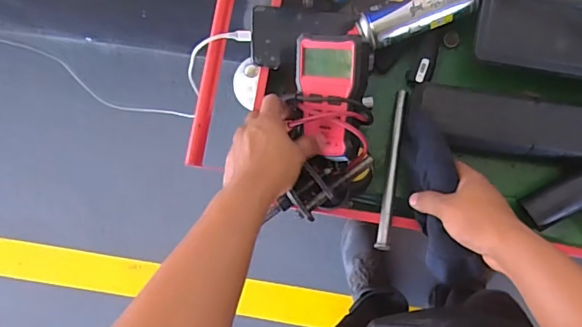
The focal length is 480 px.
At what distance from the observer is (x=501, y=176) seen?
62.2 centimetres

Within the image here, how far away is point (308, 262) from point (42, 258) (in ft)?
2.494

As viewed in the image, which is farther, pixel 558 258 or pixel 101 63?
pixel 101 63

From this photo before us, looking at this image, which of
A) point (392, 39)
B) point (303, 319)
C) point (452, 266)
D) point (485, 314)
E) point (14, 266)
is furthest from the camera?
point (14, 266)

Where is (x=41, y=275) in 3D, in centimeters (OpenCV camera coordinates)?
(-70.2, 31.8, 144.1)

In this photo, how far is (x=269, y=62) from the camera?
0.604 m

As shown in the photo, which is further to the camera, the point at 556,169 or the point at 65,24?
the point at 65,24

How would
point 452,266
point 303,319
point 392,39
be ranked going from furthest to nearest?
point 303,319 → point 392,39 → point 452,266

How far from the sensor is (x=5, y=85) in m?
1.440

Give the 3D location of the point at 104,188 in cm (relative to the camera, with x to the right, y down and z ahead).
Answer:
(-52.9, 7.2, 143.2)

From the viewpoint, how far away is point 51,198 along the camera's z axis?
1.467 metres

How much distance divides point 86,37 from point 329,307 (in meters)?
1.008

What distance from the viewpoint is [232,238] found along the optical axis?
0.414m

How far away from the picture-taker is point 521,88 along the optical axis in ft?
1.994

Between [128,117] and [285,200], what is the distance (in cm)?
89.9

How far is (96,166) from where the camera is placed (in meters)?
1.414

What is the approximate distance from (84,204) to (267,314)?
629 millimetres

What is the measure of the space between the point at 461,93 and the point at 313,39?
19.2cm

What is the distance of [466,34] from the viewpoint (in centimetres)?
61.4

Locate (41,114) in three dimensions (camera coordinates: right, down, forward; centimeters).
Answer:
(-69.5, -14.0, 142.2)

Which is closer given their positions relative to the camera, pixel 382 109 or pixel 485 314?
pixel 382 109

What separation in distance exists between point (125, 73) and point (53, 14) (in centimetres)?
22.0

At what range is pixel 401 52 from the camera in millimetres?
628
